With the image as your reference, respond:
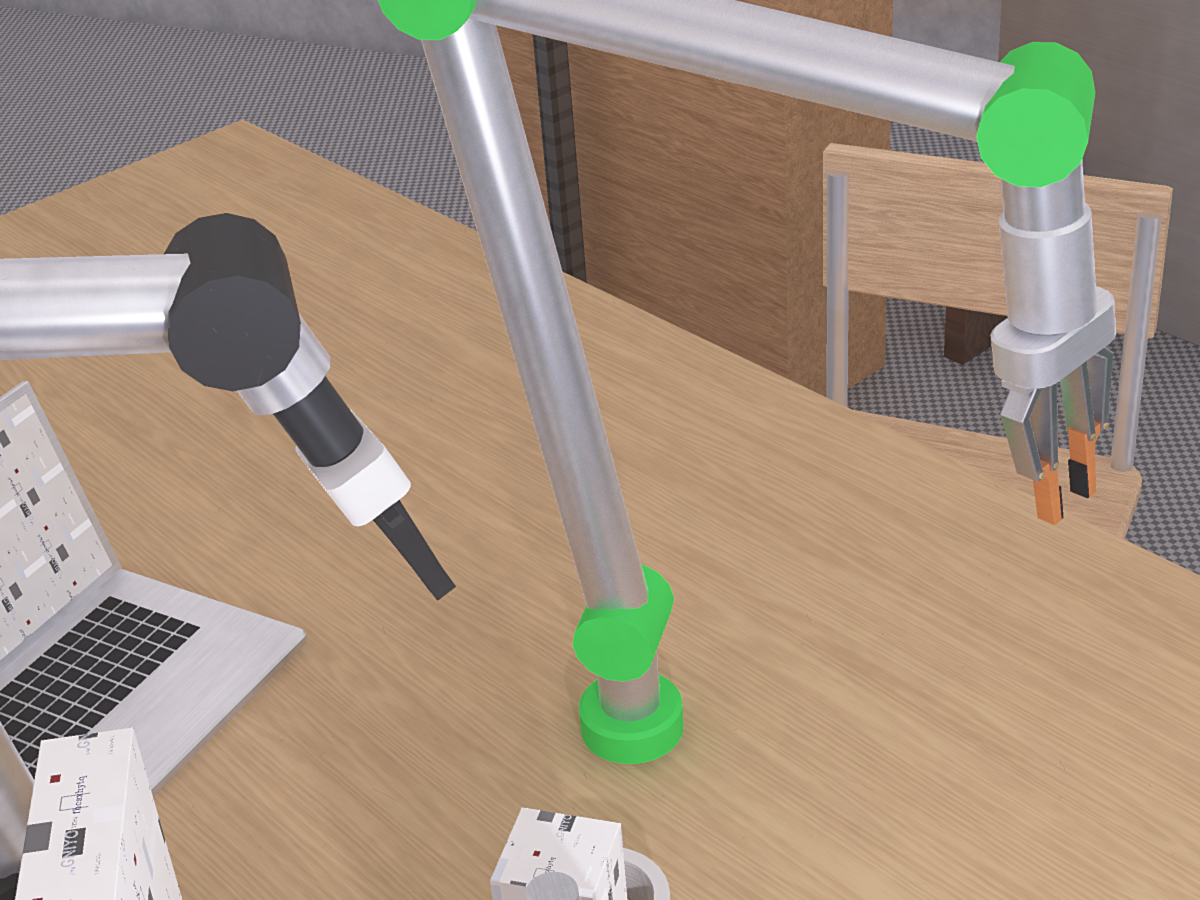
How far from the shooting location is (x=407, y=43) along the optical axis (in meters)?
4.828

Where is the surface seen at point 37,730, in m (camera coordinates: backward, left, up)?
(-1.625, 0.492, -0.246)

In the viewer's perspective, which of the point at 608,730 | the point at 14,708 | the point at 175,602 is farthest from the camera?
the point at 175,602

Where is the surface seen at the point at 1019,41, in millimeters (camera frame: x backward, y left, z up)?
(-3434, -776, 756)

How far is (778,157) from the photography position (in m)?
3.021

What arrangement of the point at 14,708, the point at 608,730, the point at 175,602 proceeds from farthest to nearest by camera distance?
1. the point at 175,602
2. the point at 14,708
3. the point at 608,730

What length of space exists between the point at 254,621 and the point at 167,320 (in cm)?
64.5

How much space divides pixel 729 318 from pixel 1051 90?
2175mm

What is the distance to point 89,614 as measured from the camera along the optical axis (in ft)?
5.757

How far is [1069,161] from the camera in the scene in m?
1.146

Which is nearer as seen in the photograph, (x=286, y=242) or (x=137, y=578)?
(x=137, y=578)

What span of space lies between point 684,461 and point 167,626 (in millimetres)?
547

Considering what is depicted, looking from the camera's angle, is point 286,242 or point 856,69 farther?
point 286,242

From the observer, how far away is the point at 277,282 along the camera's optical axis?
1.139 metres

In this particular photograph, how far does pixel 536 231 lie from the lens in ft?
4.322

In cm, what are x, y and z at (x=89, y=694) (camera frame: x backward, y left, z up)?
(-166.0, 45.6, -21.9)

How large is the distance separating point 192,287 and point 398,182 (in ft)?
10.368

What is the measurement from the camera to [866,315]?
3.342 metres

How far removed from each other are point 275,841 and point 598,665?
300 mm

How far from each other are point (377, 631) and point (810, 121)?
1.571 metres

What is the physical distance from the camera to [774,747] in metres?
1.564

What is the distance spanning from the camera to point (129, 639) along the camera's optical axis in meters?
1.720

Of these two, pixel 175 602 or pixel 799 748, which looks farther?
pixel 175 602
